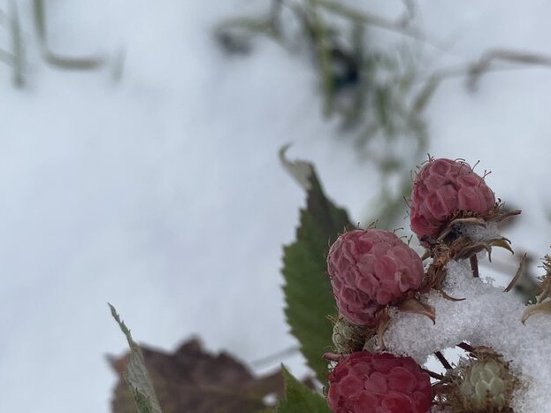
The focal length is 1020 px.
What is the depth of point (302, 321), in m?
0.224
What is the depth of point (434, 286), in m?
0.173
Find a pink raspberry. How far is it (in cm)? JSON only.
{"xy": [379, 397], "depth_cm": 15.9}
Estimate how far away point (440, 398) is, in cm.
17.1
